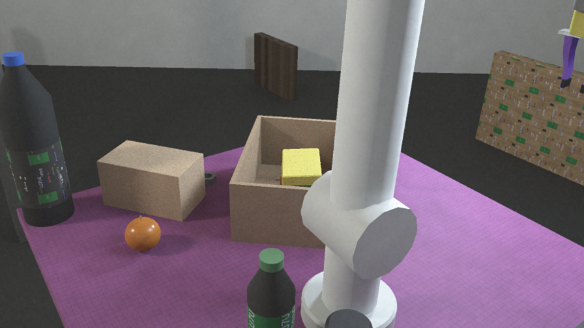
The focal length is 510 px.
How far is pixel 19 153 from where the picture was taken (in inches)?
33.74

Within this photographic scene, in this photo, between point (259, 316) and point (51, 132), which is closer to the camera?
point (259, 316)

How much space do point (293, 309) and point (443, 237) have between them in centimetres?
41.8

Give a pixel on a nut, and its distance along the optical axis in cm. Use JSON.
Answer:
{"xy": [210, 178], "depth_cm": 106.9}

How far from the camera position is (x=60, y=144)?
0.906 m

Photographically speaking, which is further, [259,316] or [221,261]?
[221,261]

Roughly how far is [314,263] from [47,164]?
0.495 meters

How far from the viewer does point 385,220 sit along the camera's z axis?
61.3 centimetres

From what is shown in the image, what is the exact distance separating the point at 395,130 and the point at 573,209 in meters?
2.343

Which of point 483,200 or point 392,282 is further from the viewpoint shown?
point 483,200

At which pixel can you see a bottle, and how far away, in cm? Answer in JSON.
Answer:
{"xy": [33, 146], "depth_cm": 85.6}

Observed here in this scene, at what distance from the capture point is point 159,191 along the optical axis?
36.96 inches

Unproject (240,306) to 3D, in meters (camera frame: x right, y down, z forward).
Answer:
(-0.079, 0.216, 0.767)

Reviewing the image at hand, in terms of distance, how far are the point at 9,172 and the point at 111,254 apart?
4.592ft

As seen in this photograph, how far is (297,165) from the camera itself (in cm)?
94.8

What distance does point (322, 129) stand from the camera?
110.5cm

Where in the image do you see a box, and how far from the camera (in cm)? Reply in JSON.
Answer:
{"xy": [152, 179], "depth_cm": 93.1}

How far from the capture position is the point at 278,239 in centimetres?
89.6

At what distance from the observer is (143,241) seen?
2.778ft

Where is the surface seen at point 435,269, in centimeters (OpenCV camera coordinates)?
(24.2, 17.8, 85.6)
